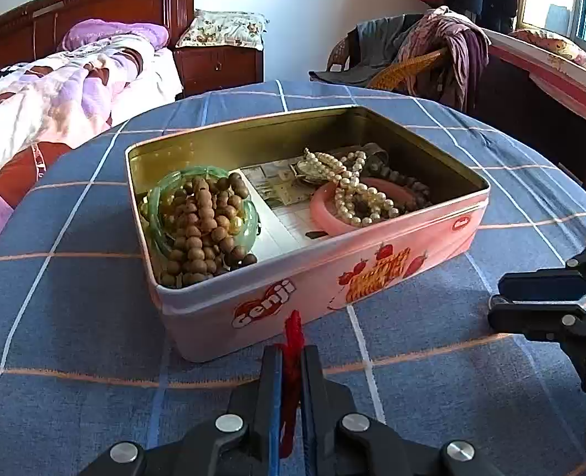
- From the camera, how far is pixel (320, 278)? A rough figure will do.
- 6 in
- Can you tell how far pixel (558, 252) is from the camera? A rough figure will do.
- 8 in
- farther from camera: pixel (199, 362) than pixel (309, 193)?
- no
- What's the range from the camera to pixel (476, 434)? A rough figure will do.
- 4 in
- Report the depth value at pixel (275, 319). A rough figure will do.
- 6 in
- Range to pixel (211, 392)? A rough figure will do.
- 5 in
